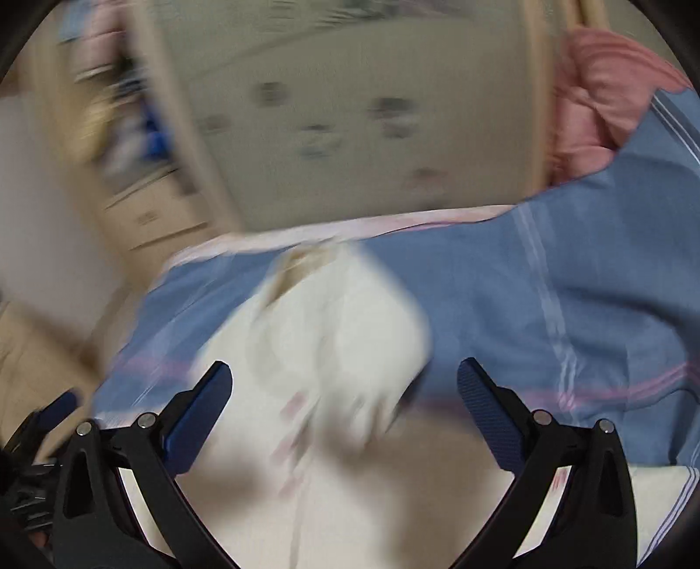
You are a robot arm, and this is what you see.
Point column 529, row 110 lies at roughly 16.4 in from the camera.
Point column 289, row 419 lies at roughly 9.1 in from the camera.
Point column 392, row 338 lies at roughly 9.6 in from the camera.
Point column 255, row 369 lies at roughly 10.1 in from the camera.
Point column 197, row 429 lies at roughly 3.0 in from the camera.
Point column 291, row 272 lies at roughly 13.2 in from the camera.
